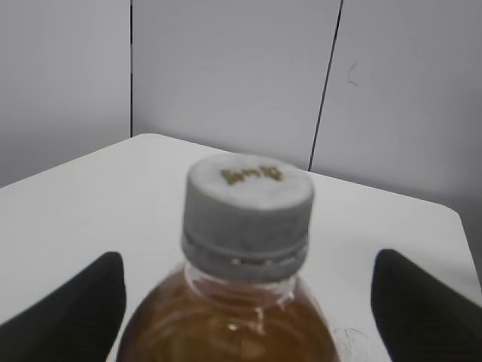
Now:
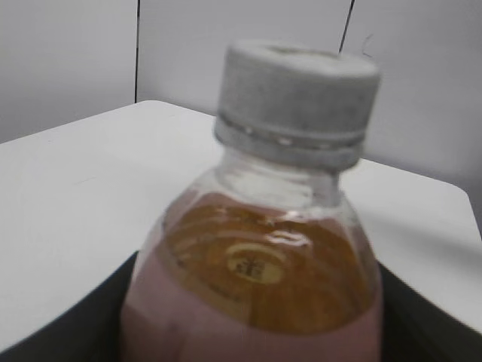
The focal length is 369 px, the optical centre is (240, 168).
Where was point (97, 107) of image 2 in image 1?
[94, 141]
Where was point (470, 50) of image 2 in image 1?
[451, 76]
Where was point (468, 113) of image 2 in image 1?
[453, 136]
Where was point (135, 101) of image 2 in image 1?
[131, 134]
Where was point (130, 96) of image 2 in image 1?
[126, 128]
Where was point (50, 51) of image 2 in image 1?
[47, 92]
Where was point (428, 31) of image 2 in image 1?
[410, 59]
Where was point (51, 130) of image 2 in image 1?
[49, 168]
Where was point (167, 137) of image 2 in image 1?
[162, 170]
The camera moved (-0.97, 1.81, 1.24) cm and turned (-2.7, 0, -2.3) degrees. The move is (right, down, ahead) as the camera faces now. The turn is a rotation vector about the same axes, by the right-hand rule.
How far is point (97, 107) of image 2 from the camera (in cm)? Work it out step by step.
Same point in image 1: (94, 141)
Lens distortion: small
With the camera's turn undone = (94, 141) rotated by (2.7, 0, 2.3) degrees = (95, 118)
Shift in y = 118 − 107 = 11 px
Pixels from centre = 118 − 168 = -50 px
Depth = (focal length × move down − pixels from centre × move ahead) / shift = (369 × 1.81 − (-50) × 1.24) / 11 = (667.89 − (-62)) / 11 = 729.89 / 11 = 66.4 cm
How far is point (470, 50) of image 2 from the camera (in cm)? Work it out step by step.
Same point in image 1: (451, 76)
Lens distortion: small
With the camera's turn undone = (451, 76) rotated by (2.7, 0, 2.3) degrees = (458, 66)
Shift in y = 66 − 50 = 16 px
Pixels from centre = 66 − 168 = -102 px
Depth = (focal length × move down − pixels from centre × move ahead) / shift = (369 × 1.81 − (-102) × 1.24) / 16 = (667.89 − (-126.48)) / 16 = 794.37 / 16 = 49.6 cm
